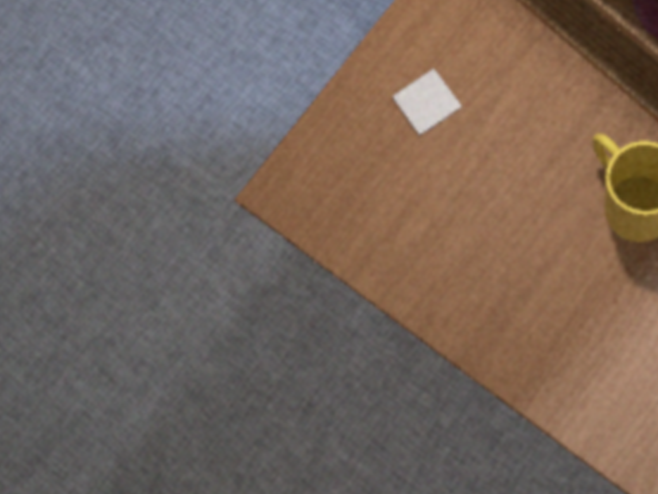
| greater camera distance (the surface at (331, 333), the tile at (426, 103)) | the surface at (331, 333) |
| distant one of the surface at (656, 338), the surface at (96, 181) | the surface at (96, 181) |
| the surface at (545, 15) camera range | 110.4 centimetres |
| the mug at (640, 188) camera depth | 104.7 centimetres |
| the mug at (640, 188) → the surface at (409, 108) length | 25.7 centimetres |
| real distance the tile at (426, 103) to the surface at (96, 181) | 128.6 centimetres |
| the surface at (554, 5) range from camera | 110.5 centimetres |
